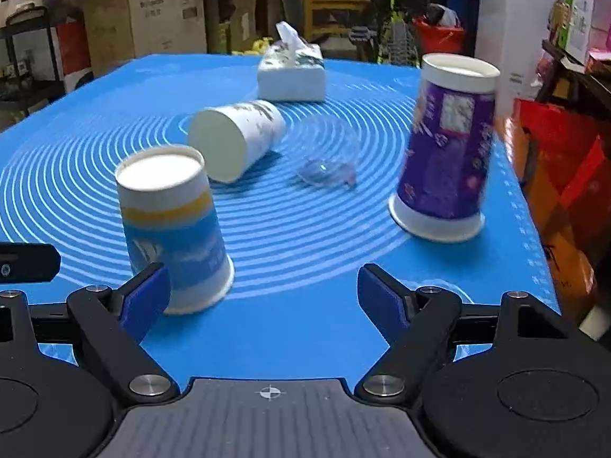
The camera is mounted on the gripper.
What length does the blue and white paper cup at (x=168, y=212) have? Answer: around 4.0 in
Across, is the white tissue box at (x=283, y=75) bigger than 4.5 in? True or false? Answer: false
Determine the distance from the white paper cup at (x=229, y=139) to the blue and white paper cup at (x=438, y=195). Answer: around 6.8 in
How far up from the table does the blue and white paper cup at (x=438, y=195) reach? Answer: around 4.8 in
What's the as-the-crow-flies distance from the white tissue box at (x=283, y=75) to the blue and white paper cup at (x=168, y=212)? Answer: around 13.7 in
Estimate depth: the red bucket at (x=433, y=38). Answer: around 74.6 in
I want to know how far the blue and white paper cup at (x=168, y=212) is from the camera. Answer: around 7.9 in
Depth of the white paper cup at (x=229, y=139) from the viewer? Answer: around 13.1 in
